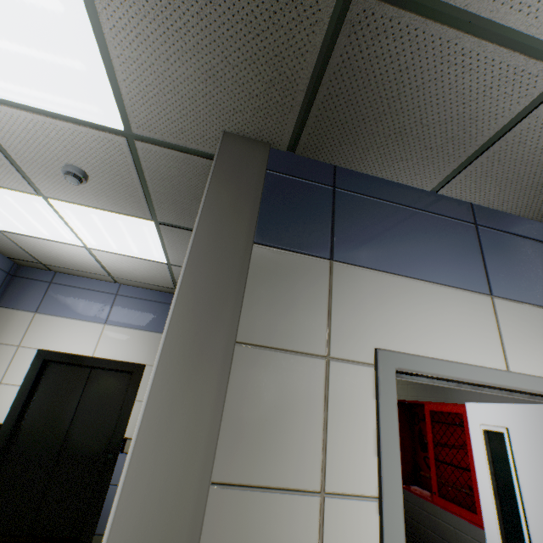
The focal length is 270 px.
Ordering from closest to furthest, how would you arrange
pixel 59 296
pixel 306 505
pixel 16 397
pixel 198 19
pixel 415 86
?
pixel 306 505, pixel 198 19, pixel 415 86, pixel 16 397, pixel 59 296

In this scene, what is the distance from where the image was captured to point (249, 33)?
1.15 meters

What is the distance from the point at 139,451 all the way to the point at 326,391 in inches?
29.2

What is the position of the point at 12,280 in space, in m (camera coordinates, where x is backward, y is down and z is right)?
(-4.22, 0.14, -4.03)

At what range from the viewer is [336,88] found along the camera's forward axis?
1.31 metres

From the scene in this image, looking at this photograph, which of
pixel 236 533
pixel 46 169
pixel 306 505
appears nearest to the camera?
pixel 236 533

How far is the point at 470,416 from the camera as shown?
8.11 ft

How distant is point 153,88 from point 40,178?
60.4 inches

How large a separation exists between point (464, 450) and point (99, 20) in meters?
4.73

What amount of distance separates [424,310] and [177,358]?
4.11ft

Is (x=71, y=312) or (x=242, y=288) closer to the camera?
(x=242, y=288)

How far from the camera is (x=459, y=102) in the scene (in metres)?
1.29

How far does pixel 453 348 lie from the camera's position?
1.40 meters

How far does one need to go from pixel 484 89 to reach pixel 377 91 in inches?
18.2

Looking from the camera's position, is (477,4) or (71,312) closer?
(477,4)

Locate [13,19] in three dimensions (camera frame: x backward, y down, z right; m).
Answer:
(-1.22, -1.13, -1.15)

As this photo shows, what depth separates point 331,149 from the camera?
1.62 metres

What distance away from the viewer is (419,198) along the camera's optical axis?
69.9 inches

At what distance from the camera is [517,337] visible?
4.97 ft

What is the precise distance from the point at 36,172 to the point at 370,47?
8.27ft

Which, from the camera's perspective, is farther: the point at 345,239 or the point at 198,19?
the point at 345,239

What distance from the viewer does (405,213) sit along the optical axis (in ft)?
5.57

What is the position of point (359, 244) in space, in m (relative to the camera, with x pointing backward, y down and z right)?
(-1.53, -0.15, 0.49)
